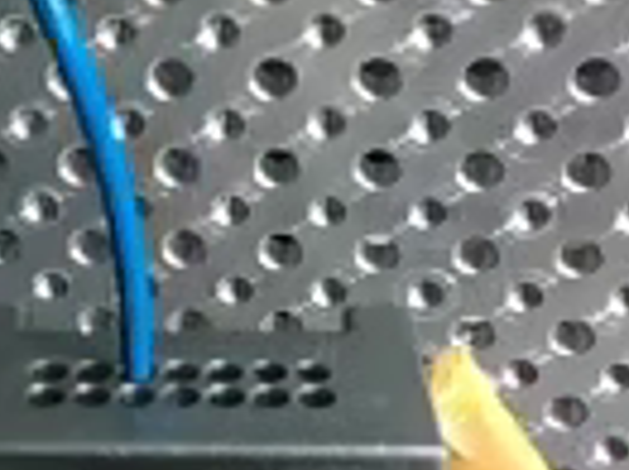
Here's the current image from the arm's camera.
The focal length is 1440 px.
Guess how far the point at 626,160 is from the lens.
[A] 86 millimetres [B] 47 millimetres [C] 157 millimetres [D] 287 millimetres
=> [D]
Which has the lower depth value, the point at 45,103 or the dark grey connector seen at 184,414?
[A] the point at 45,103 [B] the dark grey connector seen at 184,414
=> [B]
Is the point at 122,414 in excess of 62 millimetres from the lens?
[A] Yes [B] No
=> [A]
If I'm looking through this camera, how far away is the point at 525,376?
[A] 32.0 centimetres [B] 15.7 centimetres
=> [A]
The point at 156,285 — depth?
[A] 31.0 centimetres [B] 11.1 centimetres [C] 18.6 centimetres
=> [A]
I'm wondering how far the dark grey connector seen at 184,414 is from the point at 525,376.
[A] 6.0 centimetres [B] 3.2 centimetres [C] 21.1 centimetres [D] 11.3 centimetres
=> [C]
